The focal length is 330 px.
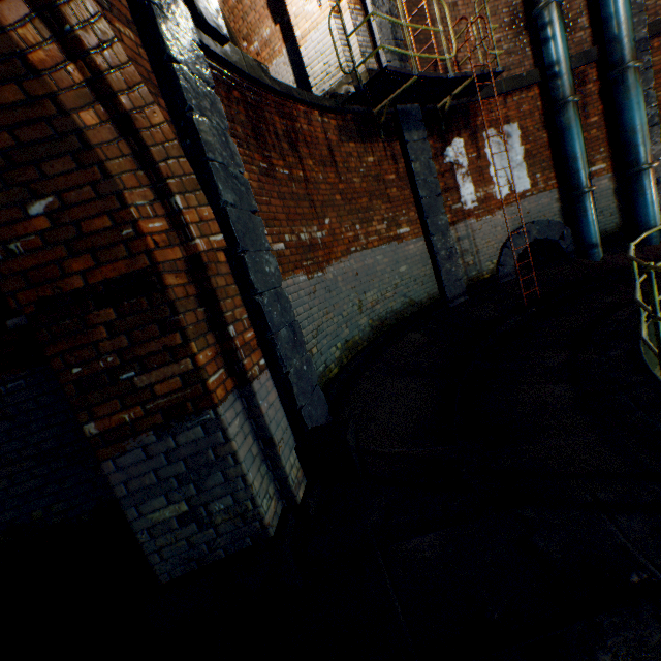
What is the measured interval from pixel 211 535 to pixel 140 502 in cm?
55

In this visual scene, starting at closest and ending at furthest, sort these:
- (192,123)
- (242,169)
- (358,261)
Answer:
(192,123), (242,169), (358,261)

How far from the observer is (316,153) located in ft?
17.5

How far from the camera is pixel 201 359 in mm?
2242

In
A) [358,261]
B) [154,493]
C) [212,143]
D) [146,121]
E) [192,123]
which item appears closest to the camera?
[146,121]

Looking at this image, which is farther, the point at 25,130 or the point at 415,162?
the point at 415,162

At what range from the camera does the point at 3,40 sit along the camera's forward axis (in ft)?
4.83

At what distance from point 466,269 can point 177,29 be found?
6934 mm

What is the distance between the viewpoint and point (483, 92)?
7.58 meters

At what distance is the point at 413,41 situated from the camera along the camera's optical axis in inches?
252

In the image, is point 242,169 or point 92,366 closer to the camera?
point 92,366

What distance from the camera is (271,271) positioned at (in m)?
3.29

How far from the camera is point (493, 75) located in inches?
267

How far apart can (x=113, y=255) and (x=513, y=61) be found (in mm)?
9849

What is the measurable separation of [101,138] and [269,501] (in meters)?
2.63

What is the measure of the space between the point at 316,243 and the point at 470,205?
4.89 m

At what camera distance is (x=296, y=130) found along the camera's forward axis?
5.01 m

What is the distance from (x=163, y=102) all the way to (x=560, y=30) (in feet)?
29.5

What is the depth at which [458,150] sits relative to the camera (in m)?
7.64

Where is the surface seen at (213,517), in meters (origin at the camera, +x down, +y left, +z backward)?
(1.35, 0.84, -2.37)

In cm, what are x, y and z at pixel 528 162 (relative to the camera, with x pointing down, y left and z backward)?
(-410, -483, -807)

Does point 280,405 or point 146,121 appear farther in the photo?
point 280,405

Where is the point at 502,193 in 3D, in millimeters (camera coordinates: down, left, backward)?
(-3342, -4199, -8070)
